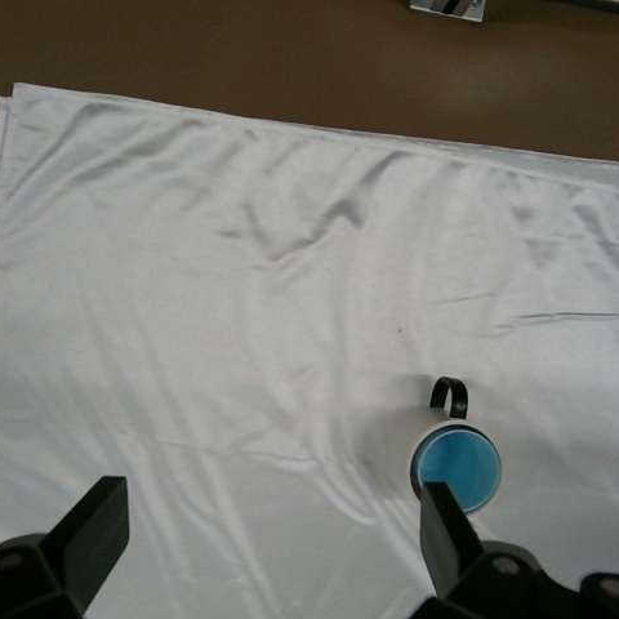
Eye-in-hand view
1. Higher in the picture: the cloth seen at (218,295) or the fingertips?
the cloth seen at (218,295)
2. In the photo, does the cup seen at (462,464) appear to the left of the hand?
no
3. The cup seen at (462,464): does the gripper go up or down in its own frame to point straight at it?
down
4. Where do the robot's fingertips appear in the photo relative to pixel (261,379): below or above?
below
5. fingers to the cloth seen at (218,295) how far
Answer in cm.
37.5 centimeters
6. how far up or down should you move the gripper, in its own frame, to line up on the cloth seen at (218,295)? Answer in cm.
up by 5.0 centimeters
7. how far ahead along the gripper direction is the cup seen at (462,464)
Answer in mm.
348 millimeters
